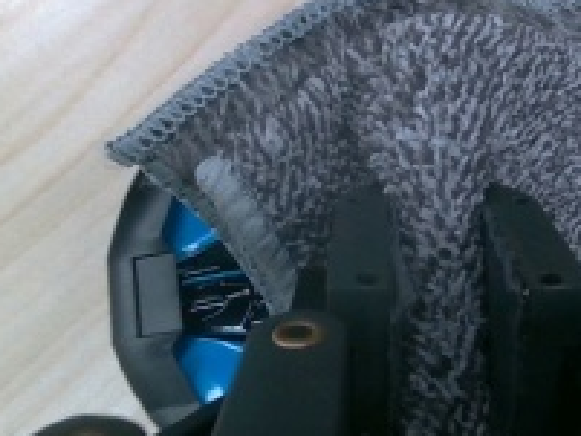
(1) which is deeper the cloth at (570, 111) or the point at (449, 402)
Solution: The cloth at (570, 111).
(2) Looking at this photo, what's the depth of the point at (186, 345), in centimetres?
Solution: Approx. 13.7 centimetres.
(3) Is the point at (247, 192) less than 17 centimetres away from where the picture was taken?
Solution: Yes.
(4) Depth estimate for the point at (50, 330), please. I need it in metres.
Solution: Approx. 0.168 metres.
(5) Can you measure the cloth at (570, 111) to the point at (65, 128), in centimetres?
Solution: Approx. 13.8 centimetres.
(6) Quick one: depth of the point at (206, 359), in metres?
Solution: Approx. 0.133 metres.
